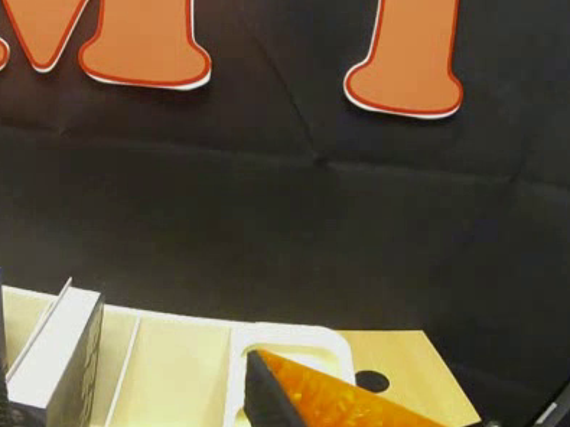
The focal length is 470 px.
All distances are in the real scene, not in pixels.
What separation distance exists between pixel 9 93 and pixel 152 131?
19.1 centimetres

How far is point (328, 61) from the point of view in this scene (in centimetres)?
51.2

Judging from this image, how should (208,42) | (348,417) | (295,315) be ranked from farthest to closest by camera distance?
(295,315)
(208,42)
(348,417)

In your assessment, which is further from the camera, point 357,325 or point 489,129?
point 357,325

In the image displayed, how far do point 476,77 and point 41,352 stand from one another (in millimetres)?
587

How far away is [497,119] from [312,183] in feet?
0.937

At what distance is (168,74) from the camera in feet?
1.603

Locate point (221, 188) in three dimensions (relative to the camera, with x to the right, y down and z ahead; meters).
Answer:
(-0.078, -0.035, 0.568)

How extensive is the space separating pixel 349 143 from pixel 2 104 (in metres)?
0.439

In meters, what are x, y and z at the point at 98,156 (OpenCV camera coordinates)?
(-0.226, -0.079, 0.529)

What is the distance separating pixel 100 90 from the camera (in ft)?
1.608

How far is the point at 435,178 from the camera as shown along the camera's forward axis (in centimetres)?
60.8

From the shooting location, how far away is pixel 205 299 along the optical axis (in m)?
0.654

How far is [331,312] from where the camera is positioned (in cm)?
69.7

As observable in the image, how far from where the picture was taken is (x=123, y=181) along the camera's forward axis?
548mm

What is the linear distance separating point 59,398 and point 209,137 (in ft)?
1.257

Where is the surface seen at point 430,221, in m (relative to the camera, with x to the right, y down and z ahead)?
(0.211, 0.016, 0.640)

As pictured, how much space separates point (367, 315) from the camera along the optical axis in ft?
2.336

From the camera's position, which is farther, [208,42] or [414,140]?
[414,140]

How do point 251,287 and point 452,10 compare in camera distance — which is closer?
point 452,10

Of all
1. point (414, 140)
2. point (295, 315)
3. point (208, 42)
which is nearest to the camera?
point (208, 42)

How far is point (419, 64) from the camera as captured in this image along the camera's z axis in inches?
20.86

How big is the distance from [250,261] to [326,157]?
188 millimetres
